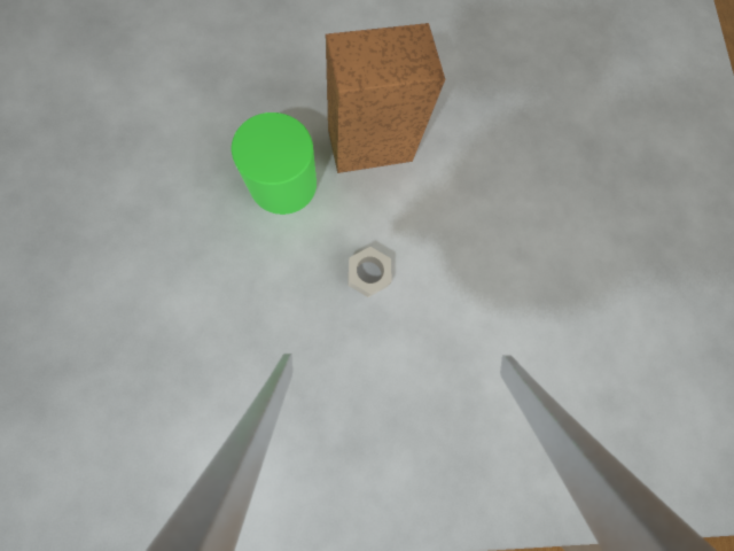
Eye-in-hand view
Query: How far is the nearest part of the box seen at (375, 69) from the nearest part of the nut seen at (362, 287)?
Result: Roughly 7.2 centimetres.
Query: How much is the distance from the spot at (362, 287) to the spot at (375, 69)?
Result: Roughly 14.3 centimetres.
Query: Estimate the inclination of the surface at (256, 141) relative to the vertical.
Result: Roughly 90°.
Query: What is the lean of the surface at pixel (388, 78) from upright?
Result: Roughly 89°.
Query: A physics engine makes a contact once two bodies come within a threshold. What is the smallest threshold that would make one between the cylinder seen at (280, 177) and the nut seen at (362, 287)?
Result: Roughly 5.9 centimetres.
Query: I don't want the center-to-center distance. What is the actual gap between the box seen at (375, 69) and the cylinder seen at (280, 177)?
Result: Roughly 1.8 centimetres.
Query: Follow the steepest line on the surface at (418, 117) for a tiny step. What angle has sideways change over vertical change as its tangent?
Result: Roughly 0°.
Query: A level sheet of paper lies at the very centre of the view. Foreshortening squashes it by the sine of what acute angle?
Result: Roughly 77°.
